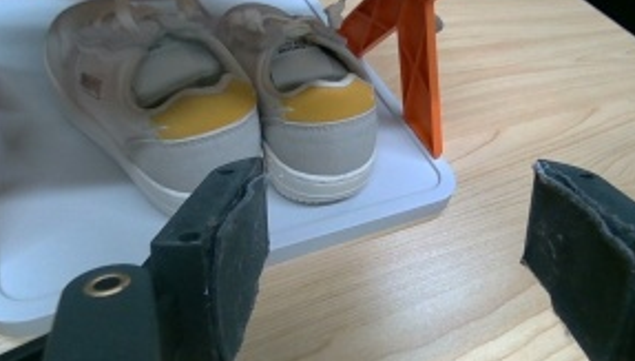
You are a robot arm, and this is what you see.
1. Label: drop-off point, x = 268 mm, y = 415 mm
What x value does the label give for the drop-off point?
268 mm
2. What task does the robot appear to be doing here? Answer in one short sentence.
It seems to be handling or arranging a pair of shoes on a rack.
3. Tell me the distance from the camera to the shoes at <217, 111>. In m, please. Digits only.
0.209
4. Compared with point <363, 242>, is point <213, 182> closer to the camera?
yes
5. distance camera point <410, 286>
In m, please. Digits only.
0.244
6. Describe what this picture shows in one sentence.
A pair of grey shoes with yellow heel patches sits on a white shelf with an orange support, on a light wooden surface, with dark gripper jaws in the foreground.
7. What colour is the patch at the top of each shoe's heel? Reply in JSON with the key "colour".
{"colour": "yellow"}
